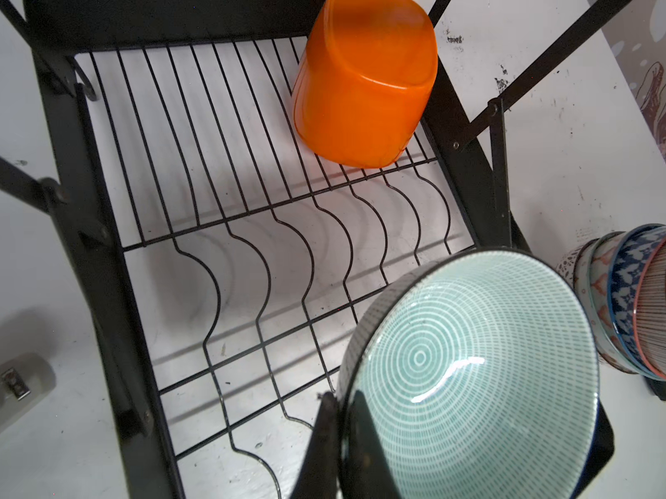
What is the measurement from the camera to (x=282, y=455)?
205mm

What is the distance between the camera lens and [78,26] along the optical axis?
19.6 cm

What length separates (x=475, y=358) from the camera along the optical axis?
0.460ft

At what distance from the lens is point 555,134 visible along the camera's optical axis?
1.213ft

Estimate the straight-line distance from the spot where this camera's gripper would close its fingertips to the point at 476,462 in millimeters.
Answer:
85

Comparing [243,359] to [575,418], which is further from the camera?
[243,359]

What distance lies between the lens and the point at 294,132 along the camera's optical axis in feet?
0.817

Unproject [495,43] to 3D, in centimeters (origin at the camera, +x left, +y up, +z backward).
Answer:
(-22.9, 27.3, -38.2)

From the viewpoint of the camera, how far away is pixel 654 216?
385 mm

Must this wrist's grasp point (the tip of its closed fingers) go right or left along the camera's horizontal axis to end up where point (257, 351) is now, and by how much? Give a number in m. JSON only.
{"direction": "left", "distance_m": 0.058}

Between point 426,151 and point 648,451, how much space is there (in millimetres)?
380

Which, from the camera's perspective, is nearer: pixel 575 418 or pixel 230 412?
pixel 575 418

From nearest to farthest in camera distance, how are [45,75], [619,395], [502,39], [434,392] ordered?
[434,392] < [45,75] < [619,395] < [502,39]

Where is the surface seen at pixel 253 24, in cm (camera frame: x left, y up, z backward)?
(6.8, 18.2, -24.0)

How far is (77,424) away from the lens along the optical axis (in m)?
0.184

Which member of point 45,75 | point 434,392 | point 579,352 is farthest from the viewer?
point 45,75

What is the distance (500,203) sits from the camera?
22.4 centimetres

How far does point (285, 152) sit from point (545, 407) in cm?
23.2

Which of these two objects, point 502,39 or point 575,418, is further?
point 502,39

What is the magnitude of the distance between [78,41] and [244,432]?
0.286 metres

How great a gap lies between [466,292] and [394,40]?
0.547ft

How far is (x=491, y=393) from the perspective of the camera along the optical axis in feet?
0.449

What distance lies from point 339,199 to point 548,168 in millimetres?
296

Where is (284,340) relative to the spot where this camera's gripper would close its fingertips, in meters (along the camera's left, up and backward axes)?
(0.039, -0.016, -0.122)

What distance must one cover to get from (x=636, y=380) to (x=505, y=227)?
0.873ft

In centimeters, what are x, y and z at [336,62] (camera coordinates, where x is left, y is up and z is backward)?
(-0.2, 11.2, -17.7)

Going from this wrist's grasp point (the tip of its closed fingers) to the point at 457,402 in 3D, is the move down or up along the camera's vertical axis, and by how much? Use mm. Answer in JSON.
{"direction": "down", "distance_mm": 23}
